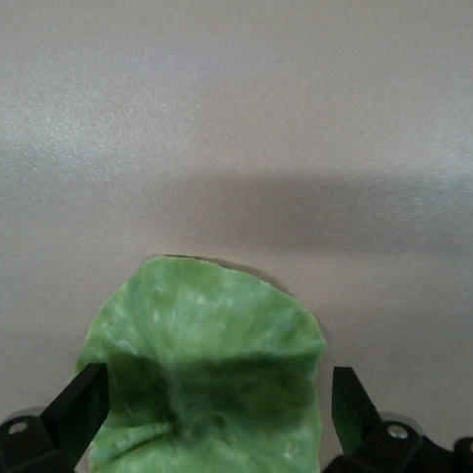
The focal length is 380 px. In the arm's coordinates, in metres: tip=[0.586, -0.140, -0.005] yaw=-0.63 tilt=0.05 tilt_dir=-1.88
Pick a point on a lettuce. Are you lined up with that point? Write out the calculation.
Lettuce: pixel (207, 370)
Going straight down, the gripper lands at: (220, 385)
Offset right in the image: about -0.004 m
Offset up in the image: about 0.017 m
Image right, in the arm's axes = (cos(yaw), sin(yaw)) = (cos(-0.63), sin(-0.63)) = (0.808, -0.589)
Image up, in the arm's axes = (-sin(yaw), cos(yaw)) = (0.589, 0.808)
Move = offset right * image right + offset up * image up = -0.004 * (0.808, -0.589) + 0.017 * (0.589, 0.808) = (0.007, 0.016) m
Target = tip + move = (0.586, -0.140) + (0.007, 0.016) = (0.593, -0.124) m
Length of the move = sqrt(0.007^2 + 0.016^2) = 0.017 m
Lined up (within 0.02 m)? 0.017 < 0.02, so yes
